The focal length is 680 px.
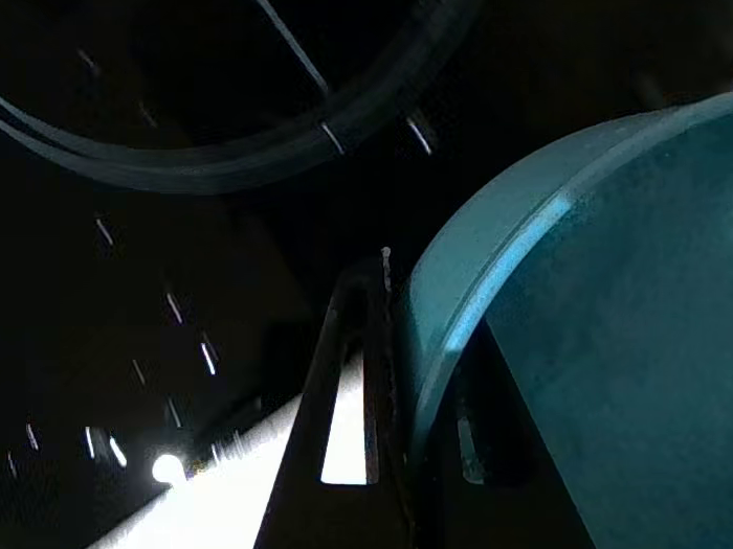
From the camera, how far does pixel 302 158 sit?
8.82 inches

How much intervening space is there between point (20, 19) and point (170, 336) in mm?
115

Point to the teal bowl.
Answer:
[705,396]

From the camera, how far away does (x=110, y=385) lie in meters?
0.22

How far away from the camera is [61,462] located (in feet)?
0.72

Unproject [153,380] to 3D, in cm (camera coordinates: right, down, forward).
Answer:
(-7.1, 3.5, 22.2)

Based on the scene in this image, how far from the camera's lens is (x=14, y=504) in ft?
0.72

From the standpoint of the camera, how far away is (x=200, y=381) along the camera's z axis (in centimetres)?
22.2

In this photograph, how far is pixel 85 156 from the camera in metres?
0.22

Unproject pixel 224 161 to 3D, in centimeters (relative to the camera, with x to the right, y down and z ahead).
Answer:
(-4.6, -3.7, 22.3)

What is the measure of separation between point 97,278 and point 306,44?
4.05 inches

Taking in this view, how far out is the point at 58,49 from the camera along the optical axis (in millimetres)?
221

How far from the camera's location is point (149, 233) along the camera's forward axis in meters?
0.22

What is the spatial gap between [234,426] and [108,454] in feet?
0.14

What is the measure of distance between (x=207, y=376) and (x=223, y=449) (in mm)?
25
